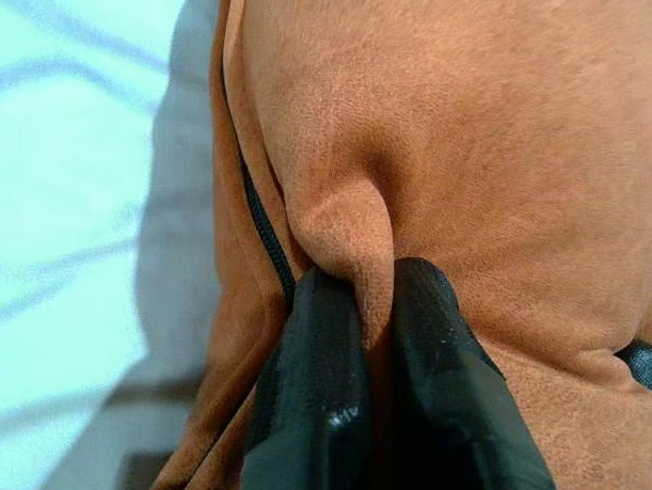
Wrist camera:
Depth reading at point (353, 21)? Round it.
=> 9cm.
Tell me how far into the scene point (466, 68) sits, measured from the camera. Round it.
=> 9cm.
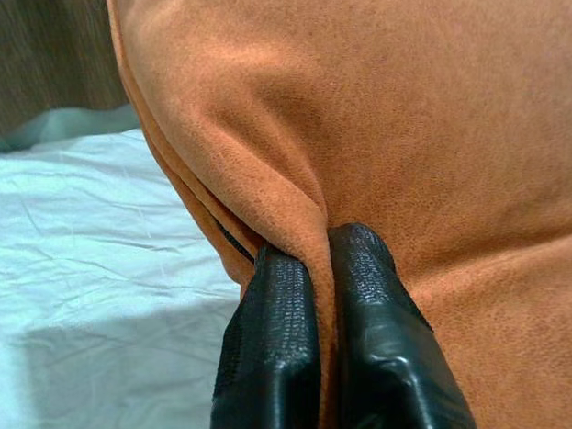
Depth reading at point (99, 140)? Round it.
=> 85cm.
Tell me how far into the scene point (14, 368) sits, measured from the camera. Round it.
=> 39cm.
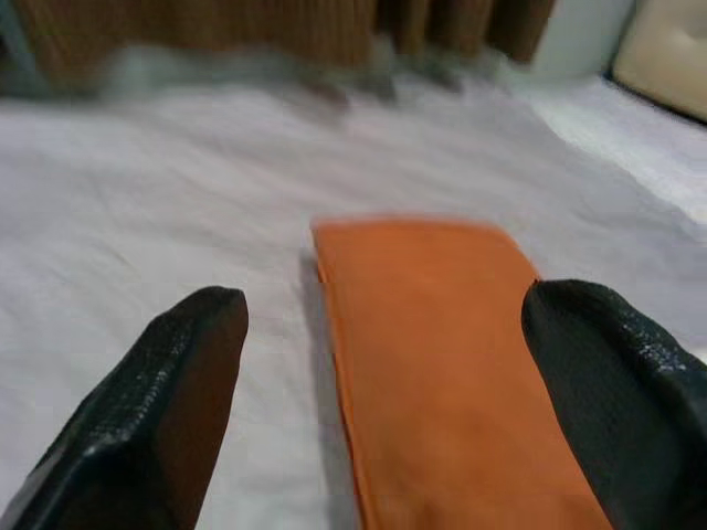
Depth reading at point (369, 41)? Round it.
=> 72cm.
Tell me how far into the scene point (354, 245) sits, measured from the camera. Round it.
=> 43cm.
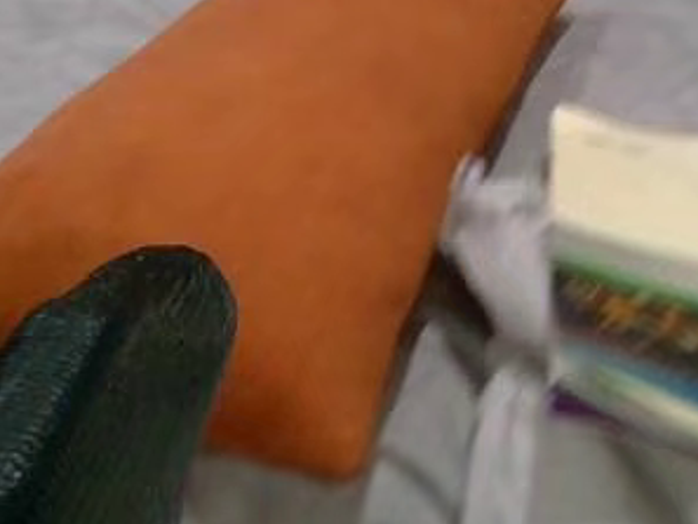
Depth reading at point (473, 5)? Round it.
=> 58cm.
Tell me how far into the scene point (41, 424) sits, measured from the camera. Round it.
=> 7cm.
